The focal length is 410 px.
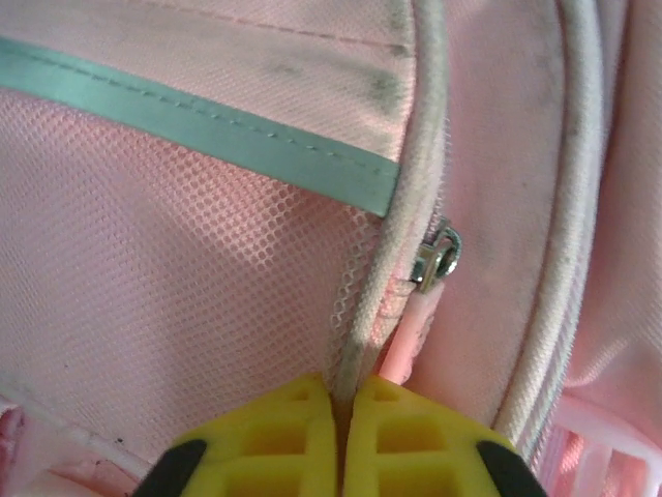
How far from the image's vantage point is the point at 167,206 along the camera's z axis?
9.0cm

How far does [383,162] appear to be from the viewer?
0.247 feet

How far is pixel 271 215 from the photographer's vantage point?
84 mm

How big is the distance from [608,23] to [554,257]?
0.159 feet

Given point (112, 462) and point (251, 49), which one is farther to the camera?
point (112, 462)

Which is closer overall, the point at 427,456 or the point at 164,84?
the point at 427,456

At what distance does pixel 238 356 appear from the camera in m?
0.095

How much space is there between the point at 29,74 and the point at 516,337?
4.74 inches

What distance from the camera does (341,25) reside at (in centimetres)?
8.2

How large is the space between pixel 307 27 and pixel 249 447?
82 mm

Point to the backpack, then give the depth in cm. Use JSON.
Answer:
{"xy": [156, 312], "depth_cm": 9.9}

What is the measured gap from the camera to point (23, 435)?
12.9cm

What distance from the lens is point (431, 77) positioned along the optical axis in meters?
0.075

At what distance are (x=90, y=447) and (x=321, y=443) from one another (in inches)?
3.58

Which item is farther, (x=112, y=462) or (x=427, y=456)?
(x=112, y=462)

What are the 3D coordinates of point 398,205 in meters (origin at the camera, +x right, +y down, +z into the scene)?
(0.013, -0.008, 0.075)

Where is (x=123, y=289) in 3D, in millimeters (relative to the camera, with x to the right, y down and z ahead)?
(-50, 9, 100)

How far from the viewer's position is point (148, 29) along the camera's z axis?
0.297ft
